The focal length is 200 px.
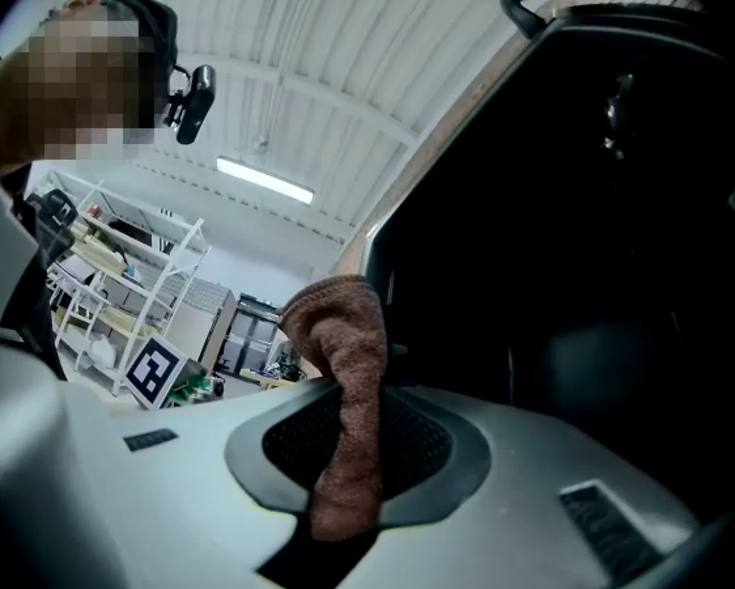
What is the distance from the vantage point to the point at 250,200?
241.2 cm

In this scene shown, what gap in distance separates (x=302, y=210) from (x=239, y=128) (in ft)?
4.22

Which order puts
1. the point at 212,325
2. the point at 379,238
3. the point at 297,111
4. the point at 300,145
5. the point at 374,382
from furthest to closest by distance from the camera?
the point at 212,325 → the point at 300,145 → the point at 297,111 → the point at 379,238 → the point at 374,382

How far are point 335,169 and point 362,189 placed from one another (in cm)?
39.0

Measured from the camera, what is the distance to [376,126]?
1379 millimetres

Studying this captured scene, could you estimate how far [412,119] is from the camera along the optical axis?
1.36 metres

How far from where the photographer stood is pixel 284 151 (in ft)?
5.73

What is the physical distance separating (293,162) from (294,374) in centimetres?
234.9

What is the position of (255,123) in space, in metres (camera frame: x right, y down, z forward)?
(-1.161, -1.762, 1.444)

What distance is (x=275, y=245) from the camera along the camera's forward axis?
2815 mm

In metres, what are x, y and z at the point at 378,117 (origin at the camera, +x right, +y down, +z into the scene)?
(0.108, -1.515, 1.317)

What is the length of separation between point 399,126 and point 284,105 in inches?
44.28

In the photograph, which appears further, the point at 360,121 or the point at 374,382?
the point at 360,121

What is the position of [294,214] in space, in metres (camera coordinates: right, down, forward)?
(-1.038, -1.144, 2.570)

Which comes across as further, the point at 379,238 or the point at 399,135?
the point at 399,135

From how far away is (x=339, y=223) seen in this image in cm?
268.4

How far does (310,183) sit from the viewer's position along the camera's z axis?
83.97 inches

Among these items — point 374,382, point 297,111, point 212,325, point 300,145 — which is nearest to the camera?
point 374,382

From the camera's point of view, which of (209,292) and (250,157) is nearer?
(250,157)

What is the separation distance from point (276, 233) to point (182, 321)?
2.01m

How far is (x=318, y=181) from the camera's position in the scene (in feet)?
6.86

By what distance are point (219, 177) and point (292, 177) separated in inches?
45.76

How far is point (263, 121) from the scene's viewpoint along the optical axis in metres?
1.43
